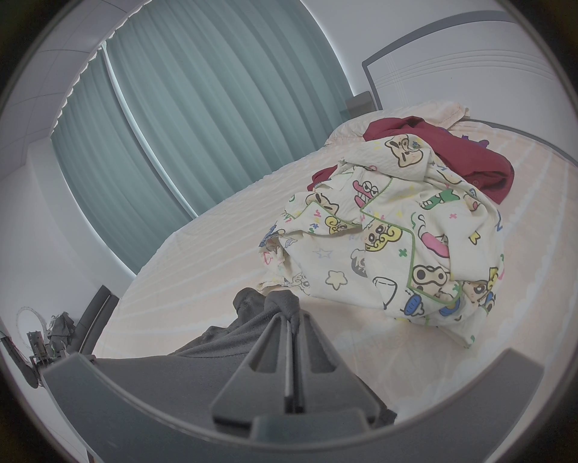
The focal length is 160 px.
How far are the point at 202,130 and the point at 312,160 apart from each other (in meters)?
0.99

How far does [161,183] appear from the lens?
119.4cm

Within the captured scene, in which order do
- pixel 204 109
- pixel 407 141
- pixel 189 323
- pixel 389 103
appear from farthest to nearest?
pixel 204 109 > pixel 389 103 > pixel 189 323 > pixel 407 141

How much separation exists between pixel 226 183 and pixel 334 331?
4.604 ft

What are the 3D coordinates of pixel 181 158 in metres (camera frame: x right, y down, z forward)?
(-0.934, -0.642, 1.120)

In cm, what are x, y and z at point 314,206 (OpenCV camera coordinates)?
(3.5, -3.4, 21.0)

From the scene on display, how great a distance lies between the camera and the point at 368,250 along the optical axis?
14.7 centimetres

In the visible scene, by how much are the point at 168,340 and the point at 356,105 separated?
5.272 ft

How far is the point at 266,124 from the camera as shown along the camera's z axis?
1.10 metres

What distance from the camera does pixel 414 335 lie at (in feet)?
0.32

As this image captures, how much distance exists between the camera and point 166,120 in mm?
915

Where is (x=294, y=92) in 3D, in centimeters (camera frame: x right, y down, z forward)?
(4.8, -112.4, 100.9)

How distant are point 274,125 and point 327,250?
128.6 centimetres

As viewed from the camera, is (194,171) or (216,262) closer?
(216,262)

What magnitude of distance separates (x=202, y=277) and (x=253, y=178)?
1122 mm

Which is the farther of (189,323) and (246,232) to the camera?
(246,232)

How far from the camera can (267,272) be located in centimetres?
23.4

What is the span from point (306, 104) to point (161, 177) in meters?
1.45

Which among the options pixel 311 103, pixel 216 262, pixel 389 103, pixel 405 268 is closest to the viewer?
pixel 405 268

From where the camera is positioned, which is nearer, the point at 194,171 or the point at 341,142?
the point at 341,142

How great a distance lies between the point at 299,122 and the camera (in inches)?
44.55

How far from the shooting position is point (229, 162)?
1.21 metres

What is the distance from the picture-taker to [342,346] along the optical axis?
0.12 metres
